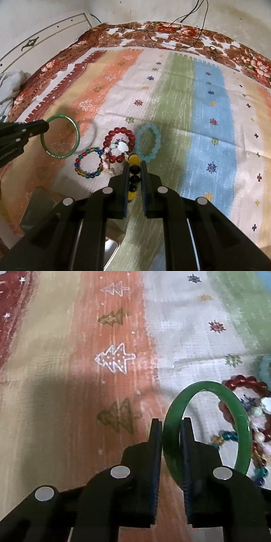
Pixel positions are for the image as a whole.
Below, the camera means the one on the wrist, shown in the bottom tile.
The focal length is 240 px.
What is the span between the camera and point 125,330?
283 mm

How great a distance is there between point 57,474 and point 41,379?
4.20 inches

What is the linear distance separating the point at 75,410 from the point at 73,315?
140 mm

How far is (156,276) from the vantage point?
343 mm

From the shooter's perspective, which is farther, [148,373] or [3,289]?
[3,289]

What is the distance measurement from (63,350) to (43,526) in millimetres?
237

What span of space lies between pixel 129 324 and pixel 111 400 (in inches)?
4.31

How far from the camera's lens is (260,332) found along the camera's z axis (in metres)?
0.284

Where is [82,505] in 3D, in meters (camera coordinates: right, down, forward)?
(-0.017, 0.031, 0.070)

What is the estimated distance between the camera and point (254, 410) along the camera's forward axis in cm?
22.0

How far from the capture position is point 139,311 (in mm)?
300

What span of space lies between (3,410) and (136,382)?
0.482ft

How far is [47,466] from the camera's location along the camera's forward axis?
204 mm

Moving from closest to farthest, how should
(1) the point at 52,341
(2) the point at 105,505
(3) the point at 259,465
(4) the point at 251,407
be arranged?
(2) the point at 105,505, (3) the point at 259,465, (4) the point at 251,407, (1) the point at 52,341

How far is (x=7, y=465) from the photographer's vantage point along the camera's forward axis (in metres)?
0.203

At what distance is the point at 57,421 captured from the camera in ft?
0.745

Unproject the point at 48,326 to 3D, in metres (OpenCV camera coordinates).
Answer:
(-0.117, -0.100, 0.292)

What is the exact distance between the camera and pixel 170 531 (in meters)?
0.173

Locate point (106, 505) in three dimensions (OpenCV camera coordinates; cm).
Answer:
(-1.0, 3.0, 7.0)

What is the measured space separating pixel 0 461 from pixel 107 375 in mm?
142

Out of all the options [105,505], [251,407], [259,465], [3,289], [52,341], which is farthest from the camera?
[3,289]

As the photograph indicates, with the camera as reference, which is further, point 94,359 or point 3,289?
point 3,289

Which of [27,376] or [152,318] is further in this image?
[152,318]
